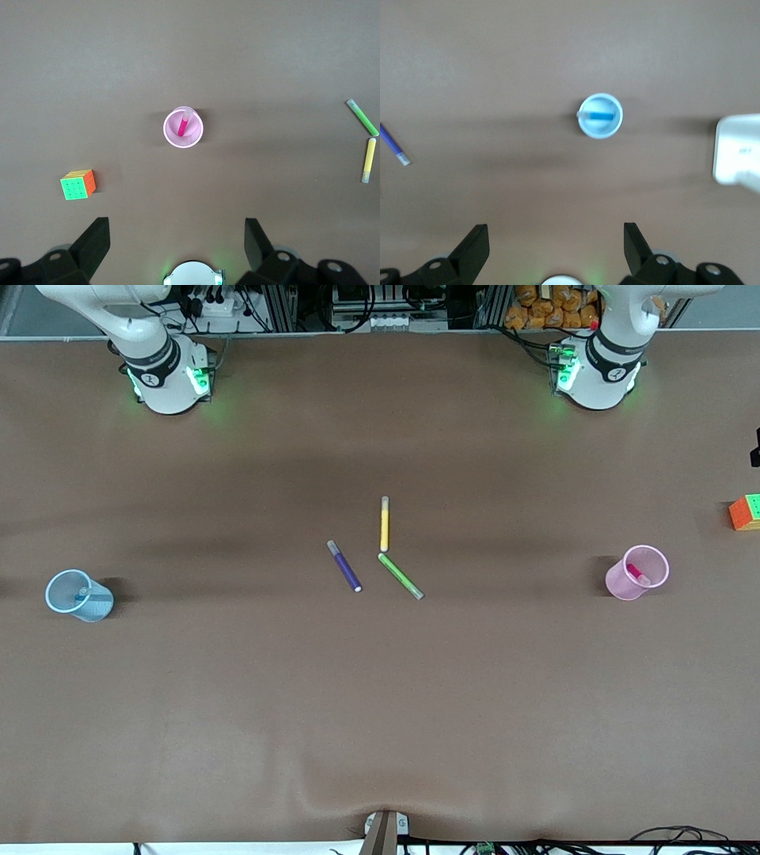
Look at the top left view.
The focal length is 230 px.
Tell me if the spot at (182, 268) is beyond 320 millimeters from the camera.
yes
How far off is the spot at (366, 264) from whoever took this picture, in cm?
74.3 centimeters
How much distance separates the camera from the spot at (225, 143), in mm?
631 millimeters
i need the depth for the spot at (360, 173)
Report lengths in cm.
66.1 centimeters
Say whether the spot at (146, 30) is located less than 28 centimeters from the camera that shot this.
no
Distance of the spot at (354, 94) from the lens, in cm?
60.4 centimeters
